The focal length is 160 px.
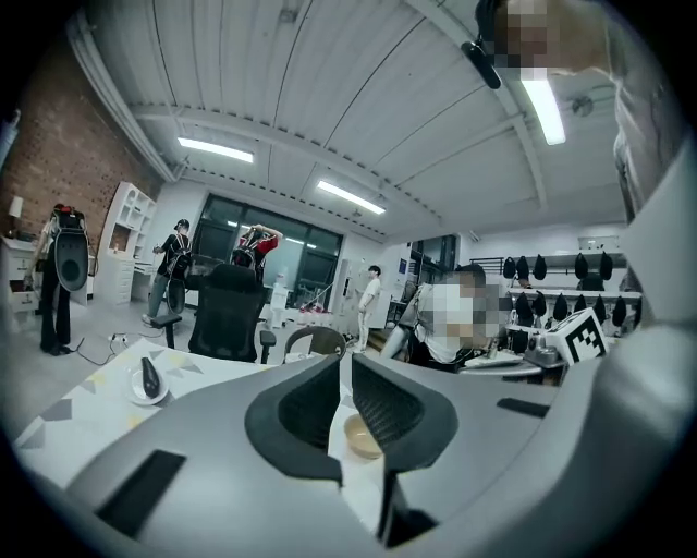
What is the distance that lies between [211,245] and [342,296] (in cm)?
323.6

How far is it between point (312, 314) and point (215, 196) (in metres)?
3.634

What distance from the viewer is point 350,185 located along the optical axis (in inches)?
108.87

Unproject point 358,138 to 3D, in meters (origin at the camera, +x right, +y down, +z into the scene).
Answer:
(0.149, -1.719, 1.714)

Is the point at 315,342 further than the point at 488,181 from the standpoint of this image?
No

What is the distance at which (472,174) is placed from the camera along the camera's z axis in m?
1.755

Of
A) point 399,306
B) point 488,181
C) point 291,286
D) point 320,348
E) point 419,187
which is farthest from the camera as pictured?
point 399,306

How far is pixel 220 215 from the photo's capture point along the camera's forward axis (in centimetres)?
313.6

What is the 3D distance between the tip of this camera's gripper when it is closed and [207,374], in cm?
52.7

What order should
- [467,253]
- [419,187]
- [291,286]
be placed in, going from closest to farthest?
1. [419,187]
2. [291,286]
3. [467,253]

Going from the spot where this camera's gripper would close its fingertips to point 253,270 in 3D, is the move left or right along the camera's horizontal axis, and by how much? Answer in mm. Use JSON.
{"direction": "left", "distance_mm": 706}

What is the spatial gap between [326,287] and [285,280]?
128.7 cm

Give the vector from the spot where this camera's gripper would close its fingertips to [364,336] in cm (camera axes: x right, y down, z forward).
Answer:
(31.9, 109.5, 287.7)

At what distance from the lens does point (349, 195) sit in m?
2.424

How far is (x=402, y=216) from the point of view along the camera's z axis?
3454 millimetres

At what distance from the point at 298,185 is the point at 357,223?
1910 millimetres

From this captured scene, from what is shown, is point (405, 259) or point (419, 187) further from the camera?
point (405, 259)

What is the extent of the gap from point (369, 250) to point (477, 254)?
22.300 ft

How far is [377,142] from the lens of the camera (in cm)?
171.3

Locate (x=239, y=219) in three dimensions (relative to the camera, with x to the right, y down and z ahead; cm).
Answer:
(-253.3, -131.6, 335.2)

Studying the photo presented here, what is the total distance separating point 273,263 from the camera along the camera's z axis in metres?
3.753

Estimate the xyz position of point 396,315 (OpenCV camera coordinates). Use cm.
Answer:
(164.3, 131.7, 519.4)

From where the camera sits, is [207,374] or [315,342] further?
[315,342]

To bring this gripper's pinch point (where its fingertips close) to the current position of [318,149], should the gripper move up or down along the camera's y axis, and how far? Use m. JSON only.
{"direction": "up", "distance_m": 1.763}

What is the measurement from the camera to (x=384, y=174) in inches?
90.28

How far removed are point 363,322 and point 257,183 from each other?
363.5cm

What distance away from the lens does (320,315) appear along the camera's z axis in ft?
12.218
